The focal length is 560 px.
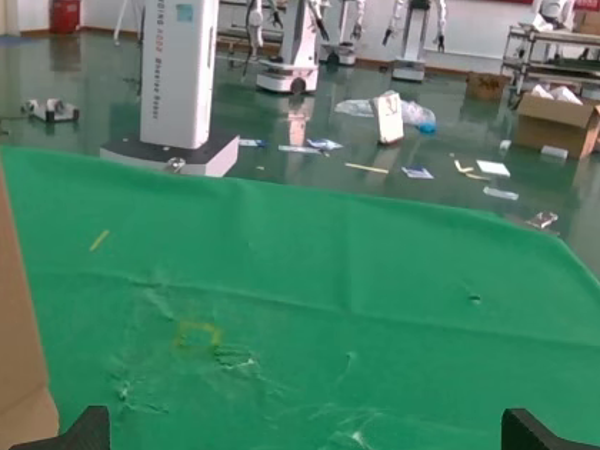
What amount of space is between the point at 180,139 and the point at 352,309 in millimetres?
2188

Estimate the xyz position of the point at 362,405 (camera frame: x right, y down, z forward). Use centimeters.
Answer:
(4.4, 13.0, 41.7)

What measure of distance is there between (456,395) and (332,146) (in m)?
3.35

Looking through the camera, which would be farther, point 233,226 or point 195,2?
point 195,2

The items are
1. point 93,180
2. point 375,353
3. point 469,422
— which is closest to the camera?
point 469,422

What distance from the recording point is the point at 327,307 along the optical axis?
1.750 ft

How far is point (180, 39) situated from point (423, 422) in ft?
7.47

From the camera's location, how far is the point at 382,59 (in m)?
5.92

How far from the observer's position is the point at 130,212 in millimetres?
680

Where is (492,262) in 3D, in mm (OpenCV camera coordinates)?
(223, 42, 672)

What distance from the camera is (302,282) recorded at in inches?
22.58

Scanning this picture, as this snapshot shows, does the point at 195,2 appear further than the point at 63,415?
Yes

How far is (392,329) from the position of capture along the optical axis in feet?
1.69

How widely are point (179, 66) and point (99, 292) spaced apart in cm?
210.4

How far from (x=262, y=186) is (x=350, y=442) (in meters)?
0.48

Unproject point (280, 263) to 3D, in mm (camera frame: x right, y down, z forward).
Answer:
(-21, 41, 604)

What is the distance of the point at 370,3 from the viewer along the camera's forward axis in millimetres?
5726

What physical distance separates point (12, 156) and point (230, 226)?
0.38m

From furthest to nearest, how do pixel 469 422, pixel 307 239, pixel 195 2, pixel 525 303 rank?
pixel 195 2
pixel 307 239
pixel 525 303
pixel 469 422

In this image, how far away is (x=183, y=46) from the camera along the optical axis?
2396 millimetres

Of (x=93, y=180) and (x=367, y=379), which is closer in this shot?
(x=367, y=379)

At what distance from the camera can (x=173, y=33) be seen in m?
2.38

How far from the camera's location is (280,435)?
1.244ft
